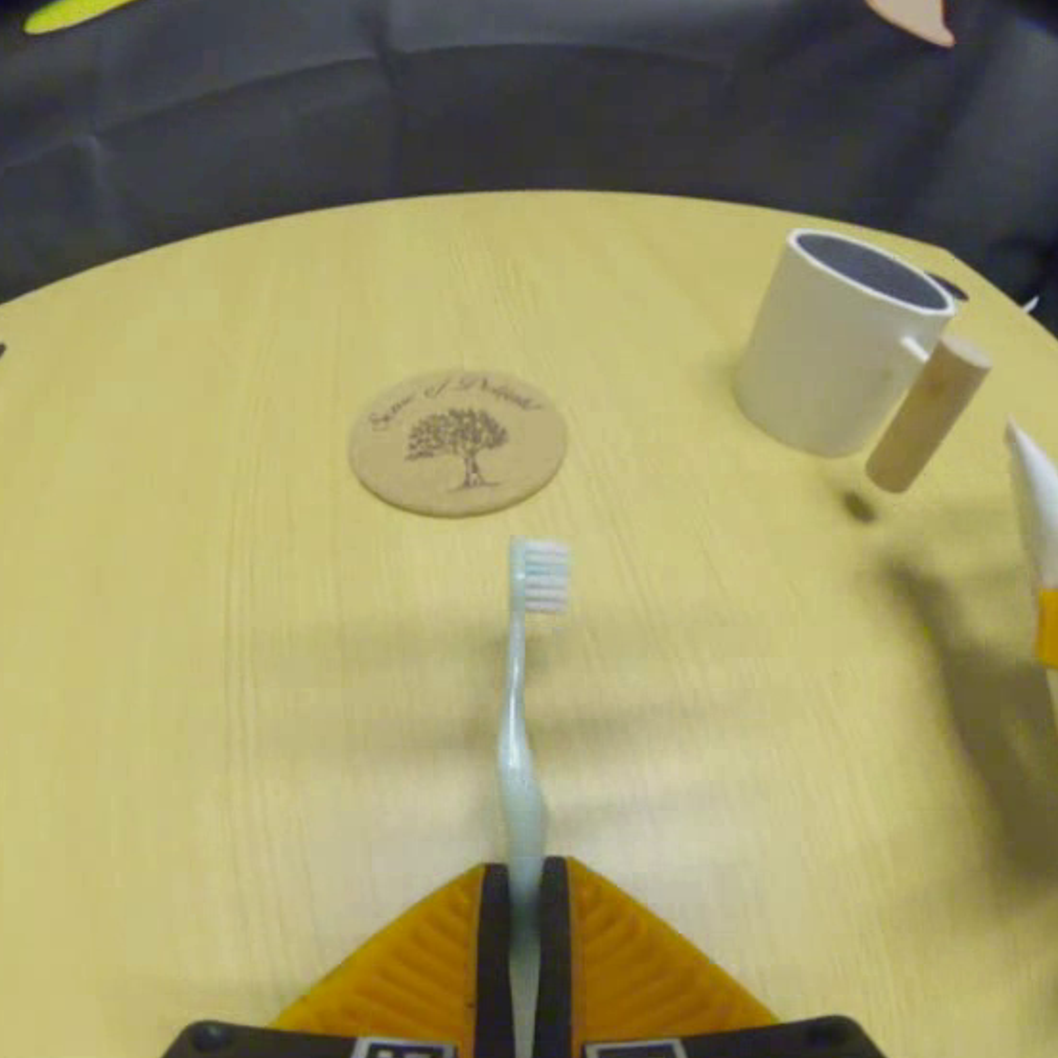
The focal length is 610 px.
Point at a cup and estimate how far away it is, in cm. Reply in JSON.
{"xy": [853, 317], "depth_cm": 20.5}
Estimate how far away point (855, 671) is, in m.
0.222
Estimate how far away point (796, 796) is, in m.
0.196
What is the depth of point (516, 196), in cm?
46.1
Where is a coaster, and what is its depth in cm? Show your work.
Pixel: (460, 436)
Edge pixels: (349, 443), (564, 443)
Apparent span = 564 - 349 = 215 px
True span ~ 10.2 cm
Depth = focal length * true span / apparent span = 610 * 10.2 / 215 = 28.9 cm
